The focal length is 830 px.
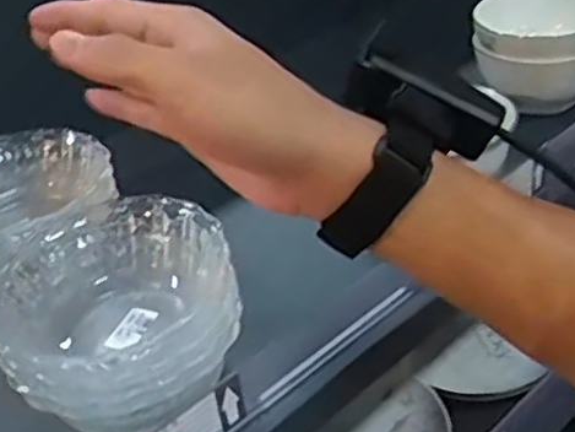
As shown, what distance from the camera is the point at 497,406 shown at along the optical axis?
2.446ft

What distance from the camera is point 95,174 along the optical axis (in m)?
0.597

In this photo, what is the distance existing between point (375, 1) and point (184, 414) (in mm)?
787

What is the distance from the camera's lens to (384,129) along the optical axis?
36.3cm

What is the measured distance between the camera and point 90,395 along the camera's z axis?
1.398 feet

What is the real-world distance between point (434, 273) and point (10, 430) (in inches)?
11.80

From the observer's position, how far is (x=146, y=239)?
20.20 inches

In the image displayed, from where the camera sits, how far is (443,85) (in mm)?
391

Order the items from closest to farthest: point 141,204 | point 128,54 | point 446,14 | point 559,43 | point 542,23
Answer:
point 128,54 → point 141,204 → point 559,43 → point 542,23 → point 446,14

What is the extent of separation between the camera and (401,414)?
762 mm

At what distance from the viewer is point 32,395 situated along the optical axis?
1.419ft

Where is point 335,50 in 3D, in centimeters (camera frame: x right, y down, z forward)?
(6.9, -23.7, 119.2)

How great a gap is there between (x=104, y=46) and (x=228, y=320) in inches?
6.69

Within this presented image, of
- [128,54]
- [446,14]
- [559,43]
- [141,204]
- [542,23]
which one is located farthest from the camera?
[446,14]

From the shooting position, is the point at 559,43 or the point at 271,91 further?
the point at 559,43

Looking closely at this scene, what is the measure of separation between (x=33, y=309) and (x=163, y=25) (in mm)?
190

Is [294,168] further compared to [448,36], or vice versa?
[448,36]

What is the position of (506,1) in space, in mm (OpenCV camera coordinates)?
(183, -179, 691)

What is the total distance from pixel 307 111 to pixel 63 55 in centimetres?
10.9

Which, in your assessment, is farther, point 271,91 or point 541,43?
point 541,43

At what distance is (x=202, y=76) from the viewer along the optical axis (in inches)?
13.65

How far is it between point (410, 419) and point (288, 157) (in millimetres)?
460

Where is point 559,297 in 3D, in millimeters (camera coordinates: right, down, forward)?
(127, 38, 386)
